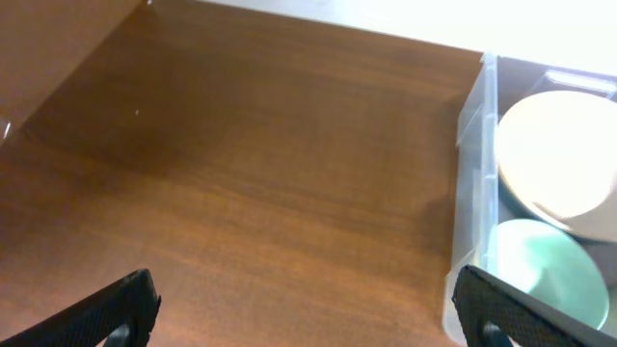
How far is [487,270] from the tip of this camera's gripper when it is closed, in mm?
229

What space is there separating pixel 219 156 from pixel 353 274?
0.842ft

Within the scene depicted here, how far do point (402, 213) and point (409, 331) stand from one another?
0.146 m

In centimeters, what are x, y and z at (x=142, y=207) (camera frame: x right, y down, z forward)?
(-23.1, 4.6, 42.9)

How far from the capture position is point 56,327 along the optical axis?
61 millimetres

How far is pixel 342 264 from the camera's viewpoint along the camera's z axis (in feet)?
1.288

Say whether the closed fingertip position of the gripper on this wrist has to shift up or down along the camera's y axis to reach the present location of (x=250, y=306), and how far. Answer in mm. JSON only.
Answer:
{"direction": "down", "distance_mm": 122}

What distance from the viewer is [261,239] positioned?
40.7 cm

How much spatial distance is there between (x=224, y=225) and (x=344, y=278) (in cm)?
17.1

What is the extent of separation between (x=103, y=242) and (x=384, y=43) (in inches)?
22.64

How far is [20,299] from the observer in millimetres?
367

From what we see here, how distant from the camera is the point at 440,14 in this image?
0.565 metres

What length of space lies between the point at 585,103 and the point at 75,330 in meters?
0.567

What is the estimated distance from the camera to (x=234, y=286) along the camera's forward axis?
378 mm

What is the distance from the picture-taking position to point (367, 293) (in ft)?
1.231

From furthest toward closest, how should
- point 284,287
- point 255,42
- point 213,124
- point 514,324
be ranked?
point 255,42, point 213,124, point 284,287, point 514,324

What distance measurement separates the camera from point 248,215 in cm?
42.5

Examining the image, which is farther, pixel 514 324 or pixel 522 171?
pixel 522 171

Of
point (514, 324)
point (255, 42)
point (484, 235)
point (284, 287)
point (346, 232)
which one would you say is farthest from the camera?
point (255, 42)

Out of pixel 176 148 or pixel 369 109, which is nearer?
pixel 176 148

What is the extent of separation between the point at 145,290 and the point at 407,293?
1.141 ft

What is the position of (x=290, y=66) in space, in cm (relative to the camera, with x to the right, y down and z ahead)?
(-3.5, -19.9, 57.4)

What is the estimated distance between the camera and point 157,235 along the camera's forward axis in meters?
0.408

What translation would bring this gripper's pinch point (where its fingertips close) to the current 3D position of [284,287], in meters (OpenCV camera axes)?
(-0.029, 0.103, 0.282)

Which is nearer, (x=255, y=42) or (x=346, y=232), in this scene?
(x=346, y=232)

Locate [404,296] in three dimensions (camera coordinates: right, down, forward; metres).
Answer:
(0.113, 0.146, 0.374)

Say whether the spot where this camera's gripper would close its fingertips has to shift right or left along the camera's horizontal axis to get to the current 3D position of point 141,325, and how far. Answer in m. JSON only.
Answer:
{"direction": "left", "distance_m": 0.046}
